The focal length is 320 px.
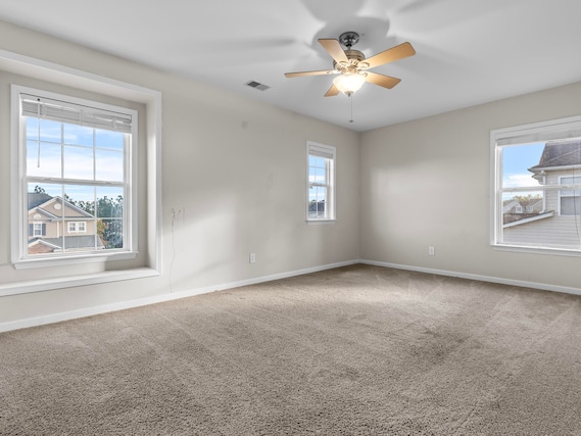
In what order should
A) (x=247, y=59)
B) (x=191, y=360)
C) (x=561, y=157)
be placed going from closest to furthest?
(x=191, y=360)
(x=247, y=59)
(x=561, y=157)

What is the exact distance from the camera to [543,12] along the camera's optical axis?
8.25 ft

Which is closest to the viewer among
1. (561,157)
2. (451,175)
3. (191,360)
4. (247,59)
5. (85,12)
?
(191,360)

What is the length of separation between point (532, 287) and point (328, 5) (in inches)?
169

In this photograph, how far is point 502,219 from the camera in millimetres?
4570

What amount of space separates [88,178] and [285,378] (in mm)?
3009

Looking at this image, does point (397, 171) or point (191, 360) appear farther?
point (397, 171)

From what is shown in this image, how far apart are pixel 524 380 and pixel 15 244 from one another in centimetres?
421

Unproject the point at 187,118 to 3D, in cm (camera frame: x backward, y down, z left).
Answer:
(-400, -121, 126)

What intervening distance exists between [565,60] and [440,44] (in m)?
1.50

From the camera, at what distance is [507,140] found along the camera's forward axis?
14.5 feet

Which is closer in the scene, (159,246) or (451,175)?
(159,246)

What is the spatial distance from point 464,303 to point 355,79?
2.68m

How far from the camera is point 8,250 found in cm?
307

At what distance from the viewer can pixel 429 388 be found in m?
1.86

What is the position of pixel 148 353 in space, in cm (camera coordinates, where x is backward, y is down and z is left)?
(-240, 99, 103)

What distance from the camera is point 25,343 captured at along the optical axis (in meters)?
2.60

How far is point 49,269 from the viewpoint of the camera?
3294mm

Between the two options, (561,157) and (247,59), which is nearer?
(247,59)

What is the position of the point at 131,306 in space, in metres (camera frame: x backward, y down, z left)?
(-3.55, 0.96, 1.72)

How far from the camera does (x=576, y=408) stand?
1.63 metres

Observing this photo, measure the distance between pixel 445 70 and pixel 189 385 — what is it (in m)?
3.92

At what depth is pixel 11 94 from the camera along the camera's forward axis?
10.0 feet
